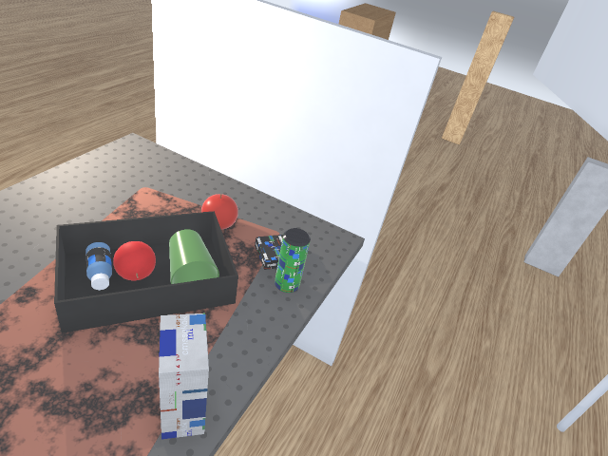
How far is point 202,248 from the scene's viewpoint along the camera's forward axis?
0.86 m

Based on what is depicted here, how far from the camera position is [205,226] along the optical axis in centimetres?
98.0

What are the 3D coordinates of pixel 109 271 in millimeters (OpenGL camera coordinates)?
(-363, -81, -841)

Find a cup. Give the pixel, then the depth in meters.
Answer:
(188, 253), 0.834 meters

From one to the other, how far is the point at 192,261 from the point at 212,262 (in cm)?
4.0

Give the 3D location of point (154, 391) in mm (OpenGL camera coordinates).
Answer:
(-235, -257, -706)

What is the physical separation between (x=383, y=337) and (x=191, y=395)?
123.3cm

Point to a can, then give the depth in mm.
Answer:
(292, 259), 861 mm

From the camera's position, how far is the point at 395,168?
43.15 inches

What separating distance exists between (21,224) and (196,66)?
59.7cm

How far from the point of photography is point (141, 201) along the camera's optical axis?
106.9cm

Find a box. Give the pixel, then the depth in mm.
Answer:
(182, 374), 563 mm

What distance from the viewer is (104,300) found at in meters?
0.75

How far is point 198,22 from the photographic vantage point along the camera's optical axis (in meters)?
1.15

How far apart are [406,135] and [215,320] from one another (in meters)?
0.59

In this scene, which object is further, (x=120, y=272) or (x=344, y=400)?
(x=344, y=400)

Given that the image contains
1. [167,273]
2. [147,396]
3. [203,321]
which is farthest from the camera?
[167,273]

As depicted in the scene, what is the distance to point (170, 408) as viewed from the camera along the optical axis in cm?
60.4

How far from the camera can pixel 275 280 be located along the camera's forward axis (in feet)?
3.04

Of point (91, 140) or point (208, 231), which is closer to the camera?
point (208, 231)

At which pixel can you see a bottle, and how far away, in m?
(99, 265), 0.830 m
